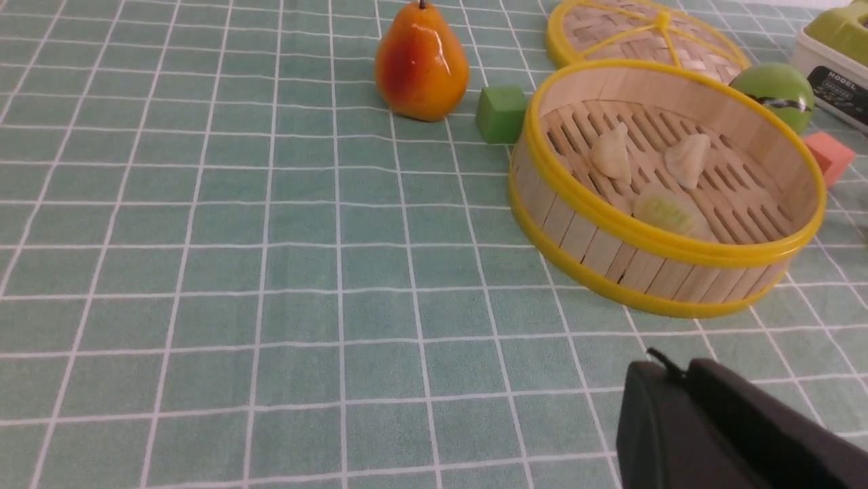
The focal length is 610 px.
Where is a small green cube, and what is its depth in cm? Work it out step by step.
Pixel: (502, 107)
Edges: (501, 86), (501, 143)
Apparent span = 143 - 86 = 57 px
Physical span: about 4.7 cm
Depth = focal length * physical span / apparent span = 610 * 4.7 / 57 = 50.3 cm
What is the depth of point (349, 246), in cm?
41.7
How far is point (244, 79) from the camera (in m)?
0.533
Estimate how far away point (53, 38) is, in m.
0.534
